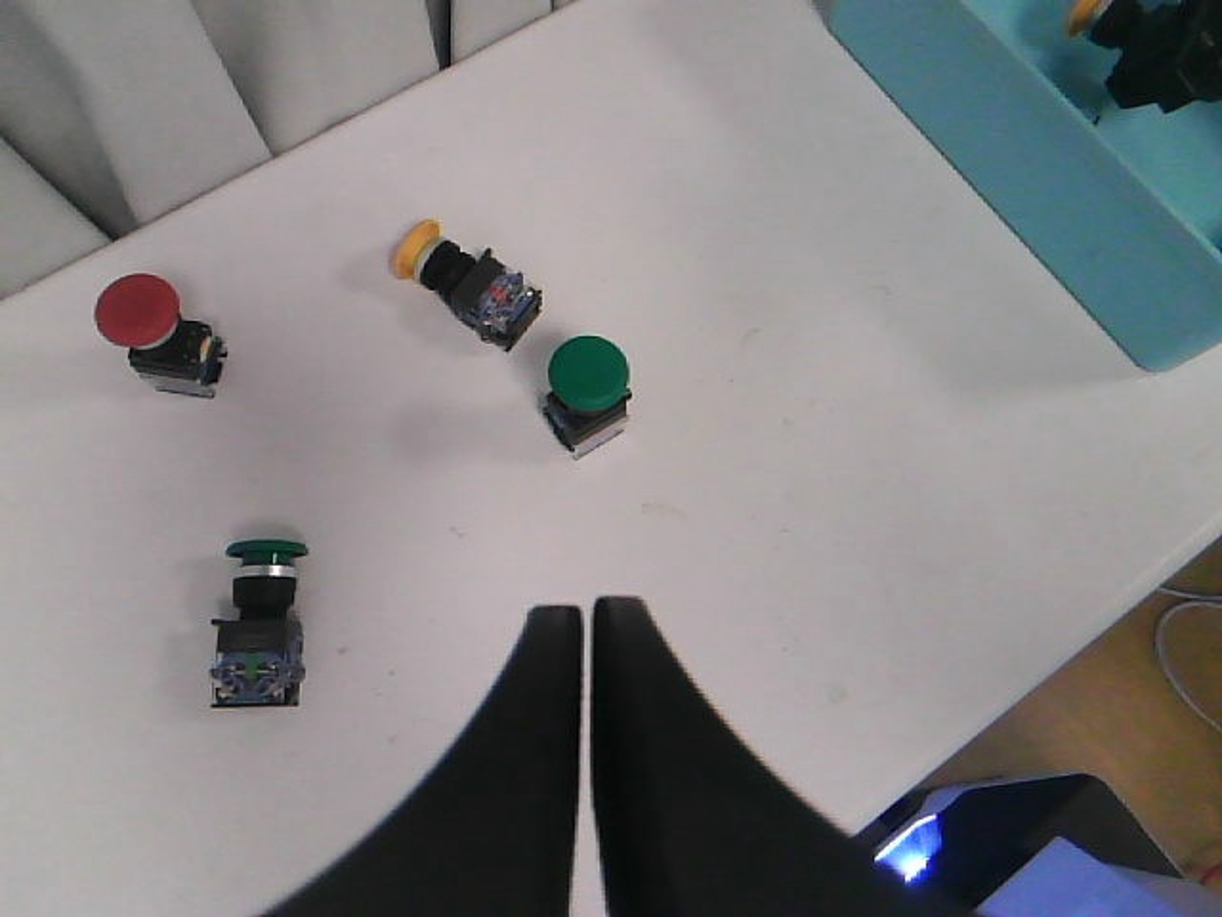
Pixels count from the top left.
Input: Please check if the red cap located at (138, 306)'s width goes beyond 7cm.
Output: nope
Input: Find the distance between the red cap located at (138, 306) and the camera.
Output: 45.1cm
